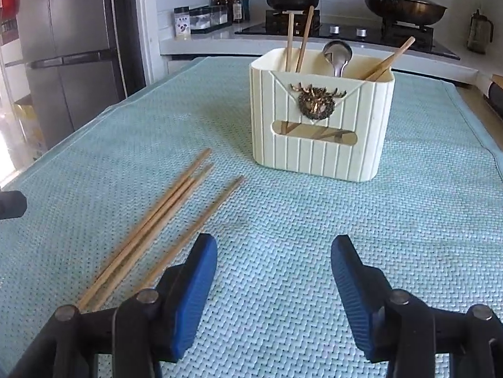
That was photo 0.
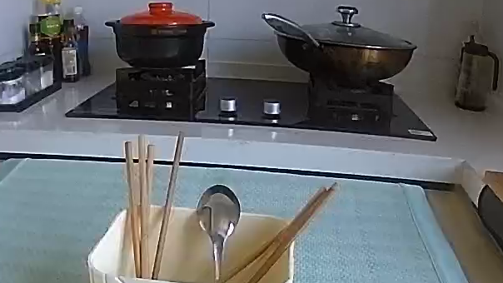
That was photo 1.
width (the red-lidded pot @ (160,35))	20.5 cm
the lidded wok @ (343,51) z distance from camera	94.4 cm
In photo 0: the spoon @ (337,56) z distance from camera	37.2 cm
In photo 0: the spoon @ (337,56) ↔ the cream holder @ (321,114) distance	12.3 cm
